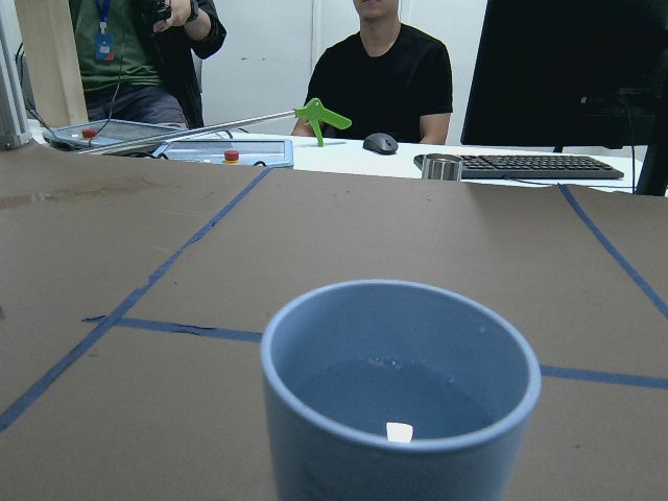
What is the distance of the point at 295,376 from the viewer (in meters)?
0.17

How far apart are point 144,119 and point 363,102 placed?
704 millimetres

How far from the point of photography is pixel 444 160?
693 millimetres

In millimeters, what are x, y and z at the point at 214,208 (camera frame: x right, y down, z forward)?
(-135, -45, 540)

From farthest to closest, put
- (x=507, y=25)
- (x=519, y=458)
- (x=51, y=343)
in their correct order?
1. (x=507, y=25)
2. (x=51, y=343)
3. (x=519, y=458)

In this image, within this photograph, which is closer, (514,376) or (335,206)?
(514,376)

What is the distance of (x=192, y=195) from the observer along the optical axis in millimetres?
577

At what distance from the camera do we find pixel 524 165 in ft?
3.56

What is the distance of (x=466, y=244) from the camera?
1.555 ft

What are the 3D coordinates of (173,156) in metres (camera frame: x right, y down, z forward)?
(-0.340, -0.196, 1.016)

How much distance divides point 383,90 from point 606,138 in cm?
87.8

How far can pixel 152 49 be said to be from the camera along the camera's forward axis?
1635 mm

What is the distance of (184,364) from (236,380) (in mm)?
36

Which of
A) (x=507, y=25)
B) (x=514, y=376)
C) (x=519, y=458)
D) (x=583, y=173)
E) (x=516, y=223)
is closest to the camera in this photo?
(x=514, y=376)

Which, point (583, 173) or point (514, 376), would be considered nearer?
point (514, 376)

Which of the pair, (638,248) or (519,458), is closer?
(519,458)

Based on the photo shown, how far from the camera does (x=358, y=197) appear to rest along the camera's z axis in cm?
59.2

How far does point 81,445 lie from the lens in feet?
0.76

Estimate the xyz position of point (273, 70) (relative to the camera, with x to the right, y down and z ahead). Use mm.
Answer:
(-316, -921, 2489)

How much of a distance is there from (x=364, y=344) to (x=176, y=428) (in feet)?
0.41

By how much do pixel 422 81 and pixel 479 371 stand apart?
145.2 centimetres

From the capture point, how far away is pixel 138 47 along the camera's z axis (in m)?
1.61

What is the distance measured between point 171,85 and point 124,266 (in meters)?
1.46
